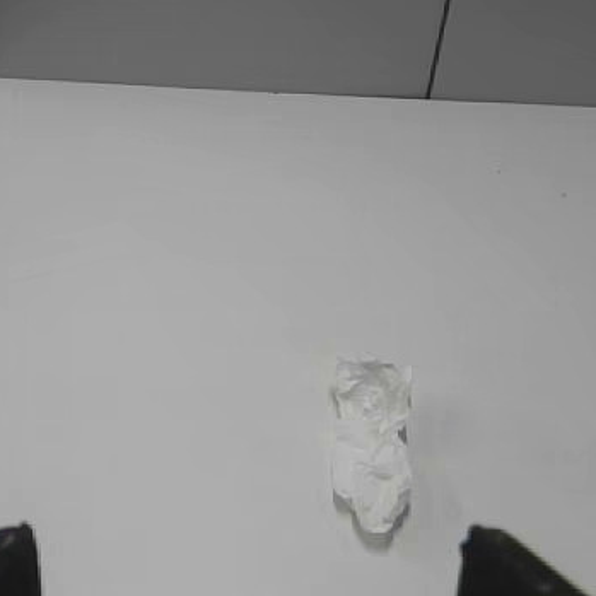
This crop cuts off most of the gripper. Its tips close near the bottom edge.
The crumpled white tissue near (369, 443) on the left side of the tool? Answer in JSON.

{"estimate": false}

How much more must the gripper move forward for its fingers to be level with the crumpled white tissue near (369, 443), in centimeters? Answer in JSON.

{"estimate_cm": 26.4}

